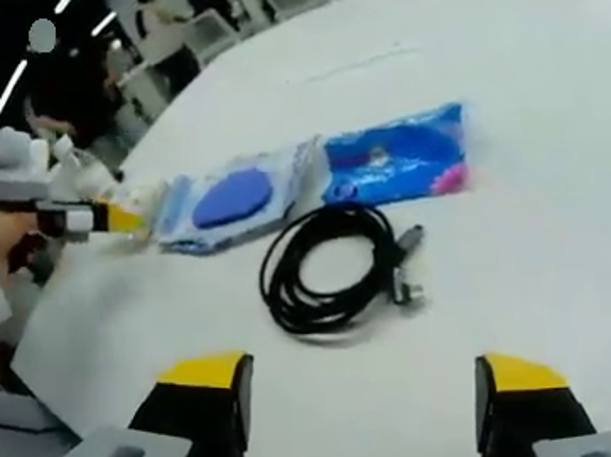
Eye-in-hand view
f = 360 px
### Along whichever side is longest, how long is the blue pack near x=402, y=159 in centimeters? Reply in plain English.
That's around 12 centimetres.

### Where along the depth axis is the blue pack near x=402, y=159, counting from the camera in centimeters? Reply in plain English.
It's about 31 centimetres away.

